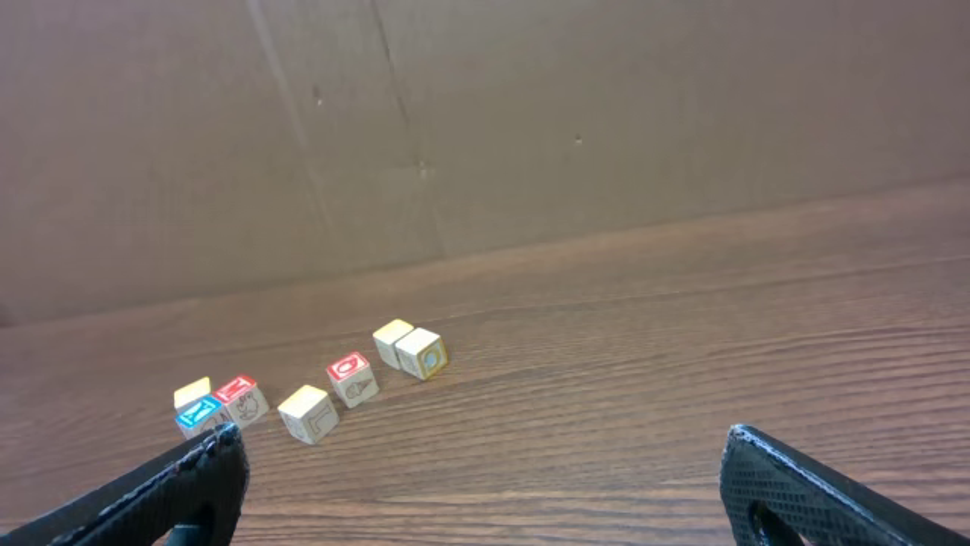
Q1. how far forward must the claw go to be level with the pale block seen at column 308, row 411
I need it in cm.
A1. About 22.6 cm

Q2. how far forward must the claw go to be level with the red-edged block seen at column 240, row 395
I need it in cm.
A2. About 26.2 cm

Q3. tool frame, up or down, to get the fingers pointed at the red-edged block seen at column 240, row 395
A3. Down

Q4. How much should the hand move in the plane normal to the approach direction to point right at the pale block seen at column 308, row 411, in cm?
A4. Left: 13.4 cm and down: 18.5 cm

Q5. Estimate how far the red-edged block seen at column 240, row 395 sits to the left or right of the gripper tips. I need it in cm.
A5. Left: 20.7 cm

